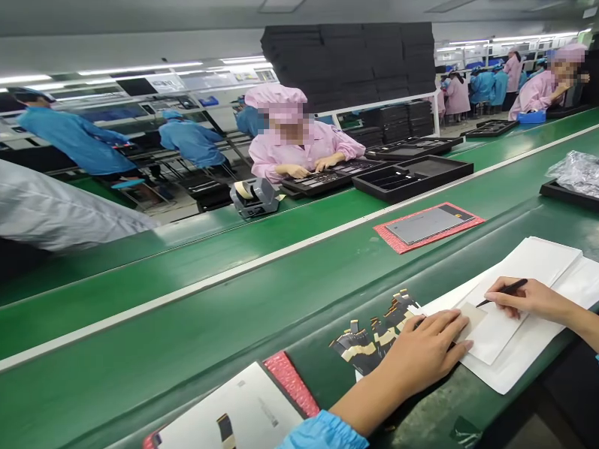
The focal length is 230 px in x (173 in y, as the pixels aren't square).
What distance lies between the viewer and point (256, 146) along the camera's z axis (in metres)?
1.38

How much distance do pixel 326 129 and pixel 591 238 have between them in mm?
1277

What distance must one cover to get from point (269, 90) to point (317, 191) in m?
0.51

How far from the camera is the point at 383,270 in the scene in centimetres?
52.1

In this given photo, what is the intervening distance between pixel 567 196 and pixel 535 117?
4.151 ft

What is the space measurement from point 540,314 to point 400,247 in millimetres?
377

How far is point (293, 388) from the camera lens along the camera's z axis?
37.3 centimetres

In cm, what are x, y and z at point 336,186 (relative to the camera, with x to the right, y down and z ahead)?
(15.0, -22.1, 107.4)

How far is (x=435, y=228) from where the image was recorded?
57.6 cm

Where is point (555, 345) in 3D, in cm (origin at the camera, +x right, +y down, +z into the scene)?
(35.8, 24.6, 21.3)

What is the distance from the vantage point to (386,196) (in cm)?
79.8

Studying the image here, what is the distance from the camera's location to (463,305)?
33.1cm

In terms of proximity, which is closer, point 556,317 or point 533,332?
point 556,317

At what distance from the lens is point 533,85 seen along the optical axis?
4.072 feet

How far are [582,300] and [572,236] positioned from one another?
23.4 cm

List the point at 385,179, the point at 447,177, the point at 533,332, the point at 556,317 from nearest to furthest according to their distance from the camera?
the point at 556,317 → the point at 533,332 → the point at 447,177 → the point at 385,179

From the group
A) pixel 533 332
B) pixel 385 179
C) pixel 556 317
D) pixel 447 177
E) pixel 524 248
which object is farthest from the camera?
pixel 385 179

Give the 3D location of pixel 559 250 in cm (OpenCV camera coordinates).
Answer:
(51.7, 6.7, 31.8)

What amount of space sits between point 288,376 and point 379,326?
0.17 meters

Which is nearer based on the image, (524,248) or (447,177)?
(524,248)

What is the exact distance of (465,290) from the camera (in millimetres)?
358

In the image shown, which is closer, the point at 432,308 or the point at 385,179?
the point at 432,308

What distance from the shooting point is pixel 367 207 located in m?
0.93
